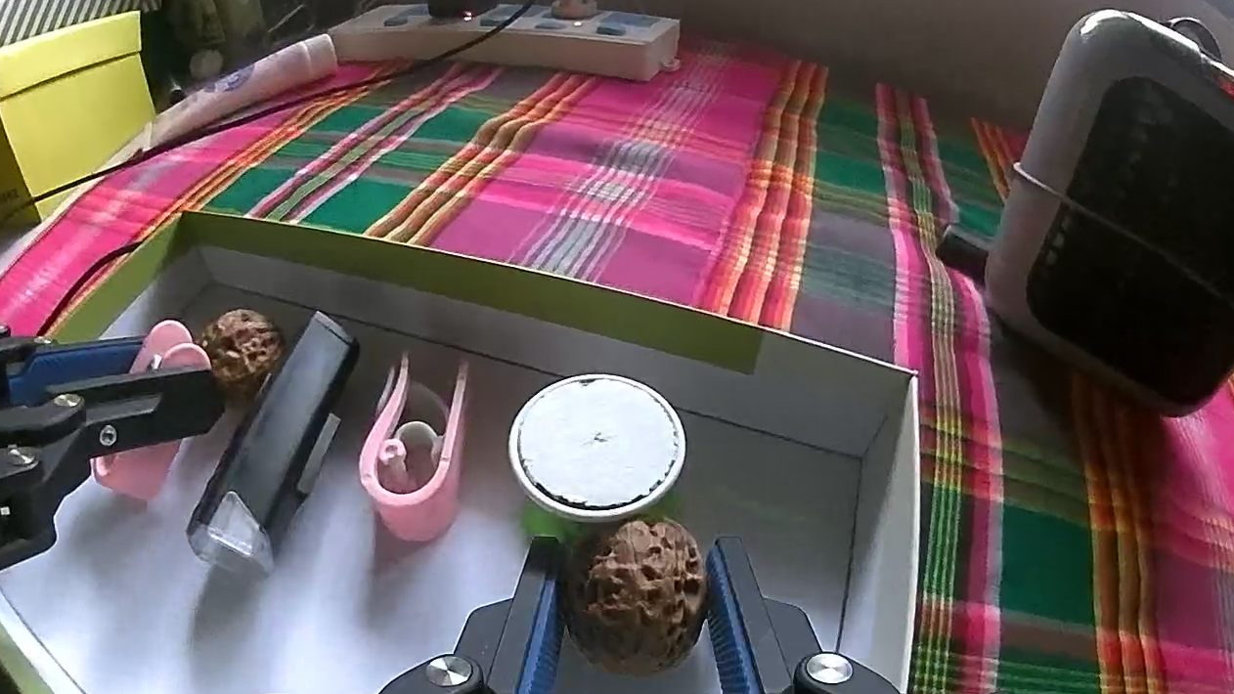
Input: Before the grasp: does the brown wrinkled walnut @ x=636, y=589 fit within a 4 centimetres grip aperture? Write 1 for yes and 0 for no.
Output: 1
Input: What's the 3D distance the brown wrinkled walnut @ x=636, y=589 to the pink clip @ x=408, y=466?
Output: 6 centimetres.
